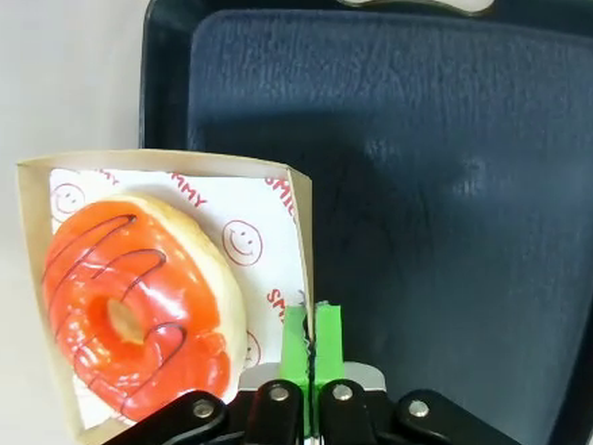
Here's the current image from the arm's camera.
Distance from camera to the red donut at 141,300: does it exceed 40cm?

No.

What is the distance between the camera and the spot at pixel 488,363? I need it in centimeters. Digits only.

27.4

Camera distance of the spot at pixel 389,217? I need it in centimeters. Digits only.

26.6

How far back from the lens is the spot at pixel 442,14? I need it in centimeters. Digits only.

23.4

